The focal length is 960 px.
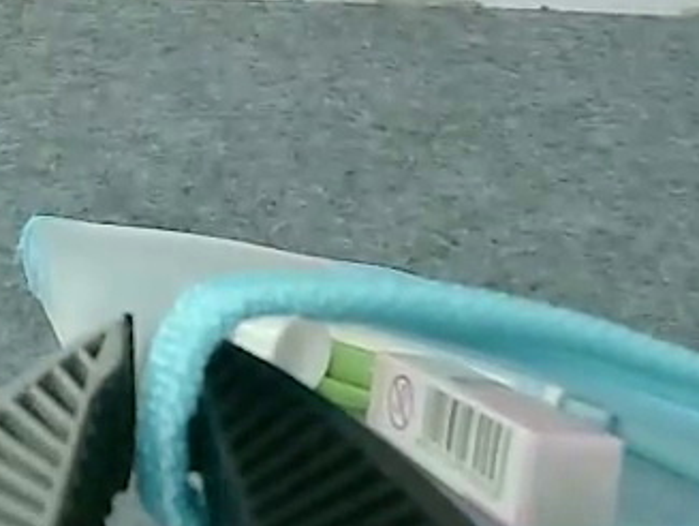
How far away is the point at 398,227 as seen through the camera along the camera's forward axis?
367mm

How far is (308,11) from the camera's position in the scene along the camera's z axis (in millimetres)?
485

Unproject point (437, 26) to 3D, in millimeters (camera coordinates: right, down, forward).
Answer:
(44, -119, 484)

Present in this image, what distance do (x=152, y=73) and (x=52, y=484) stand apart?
1.160 ft

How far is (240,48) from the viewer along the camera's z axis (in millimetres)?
452

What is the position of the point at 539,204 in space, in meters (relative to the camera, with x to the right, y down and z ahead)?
(0.074, -0.023, 0.386)

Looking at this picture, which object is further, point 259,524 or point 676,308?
point 676,308

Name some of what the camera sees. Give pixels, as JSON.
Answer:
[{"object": "turquoise zipper tape", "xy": [520, 334]}, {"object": "pouch", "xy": [92, 268]}, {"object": "white eraser", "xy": [501, 443]}]

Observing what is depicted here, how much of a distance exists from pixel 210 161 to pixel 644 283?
16.9 centimetres

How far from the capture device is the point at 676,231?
1.254 feet

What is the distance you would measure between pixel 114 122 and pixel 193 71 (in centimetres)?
5.3

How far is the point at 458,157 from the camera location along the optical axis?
40.5 centimetres

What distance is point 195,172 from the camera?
379 mm

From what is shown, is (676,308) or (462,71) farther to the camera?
(462,71)

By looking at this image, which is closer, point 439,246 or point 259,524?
point 259,524

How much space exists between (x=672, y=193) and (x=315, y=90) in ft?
0.504

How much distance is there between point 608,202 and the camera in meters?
0.391

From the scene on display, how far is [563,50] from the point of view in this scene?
0.477m
